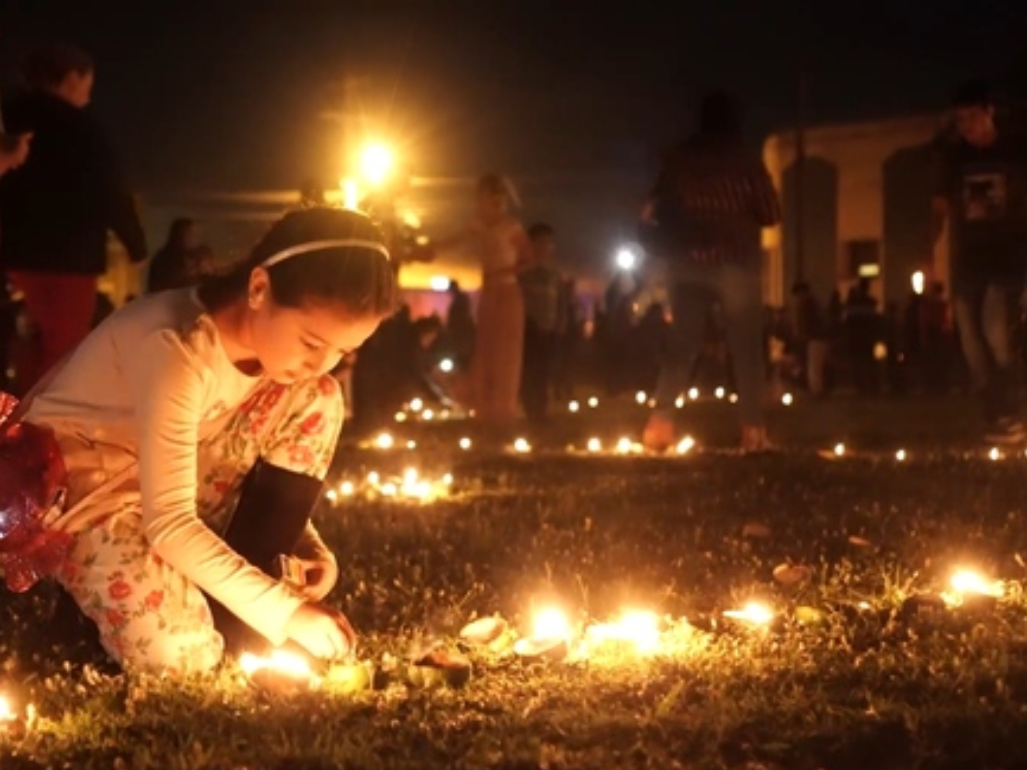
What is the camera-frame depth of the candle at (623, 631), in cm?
471.1
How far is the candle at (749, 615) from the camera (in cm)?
486.5
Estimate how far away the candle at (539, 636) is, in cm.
460.4
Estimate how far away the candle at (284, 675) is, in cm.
419.1
